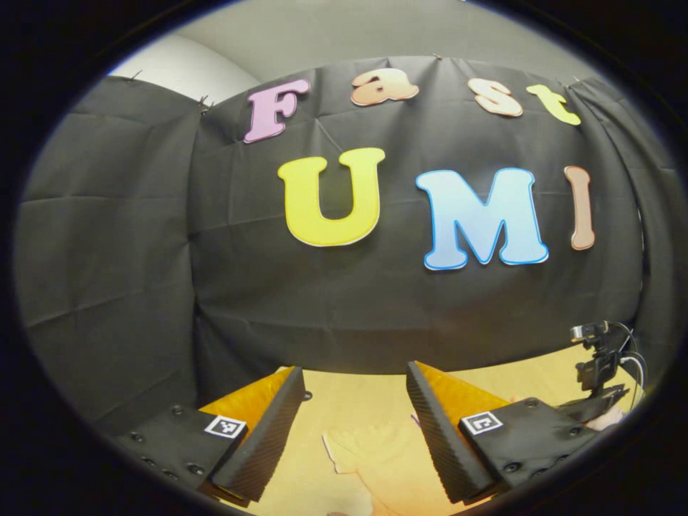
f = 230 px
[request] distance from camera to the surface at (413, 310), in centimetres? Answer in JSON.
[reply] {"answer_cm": 64.0}
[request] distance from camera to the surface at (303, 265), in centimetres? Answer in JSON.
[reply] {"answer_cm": 74.1}
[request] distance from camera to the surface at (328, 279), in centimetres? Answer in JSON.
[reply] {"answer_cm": 71.6}
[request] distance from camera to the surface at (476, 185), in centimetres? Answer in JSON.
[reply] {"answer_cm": 64.1}
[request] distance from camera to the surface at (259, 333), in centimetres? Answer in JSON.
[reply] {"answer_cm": 76.4}
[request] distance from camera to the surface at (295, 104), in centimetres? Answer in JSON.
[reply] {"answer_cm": 90.0}
